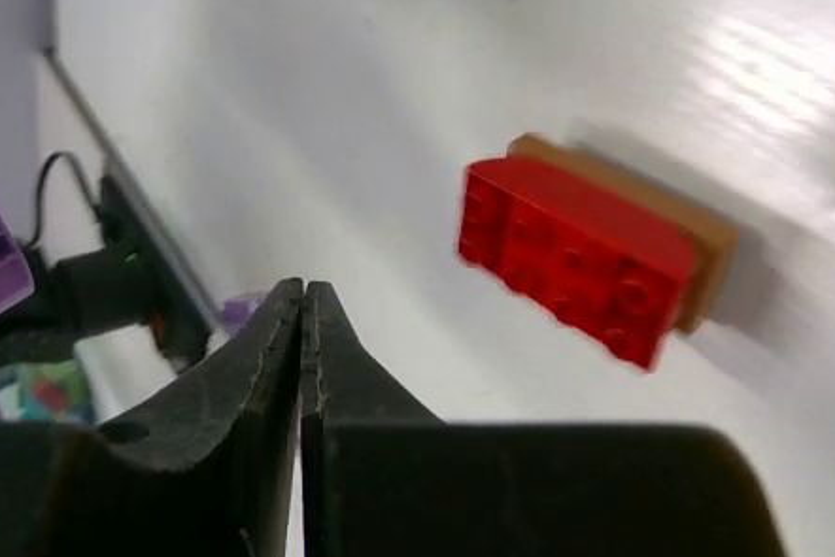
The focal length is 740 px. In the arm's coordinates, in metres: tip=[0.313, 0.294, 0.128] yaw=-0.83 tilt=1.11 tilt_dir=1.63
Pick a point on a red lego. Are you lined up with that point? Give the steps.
Red lego: pixel (603, 263)
Going straight down, the gripper lands at: (555, 234)
Error right in the picture ≈ 0.012 m
Error up in the picture ≈ -0.004 m
Picture right, in the arm's axes = (cos(yaw), sin(yaw)) = (cos(-0.83), sin(-0.83)) = (0.675, -0.738)
Picture up, in the arm's axes = (-sin(yaw), cos(yaw)) = (0.738, 0.675)
Move = error right × picture right + error up × picture up = 0.012 × (0.675, -0.738) + (-0.004) × (0.738, 0.675) = (0.005, -0.012) m
Target = tip + move = (0.313, 0.294) + (0.005, -0.012) = (0.318, 0.282) m
Length of the move = √(0.005² + (-0.012)²) = 0.013 m
Lined up (within 0.02 m)? 0.013 < 0.02, so yes
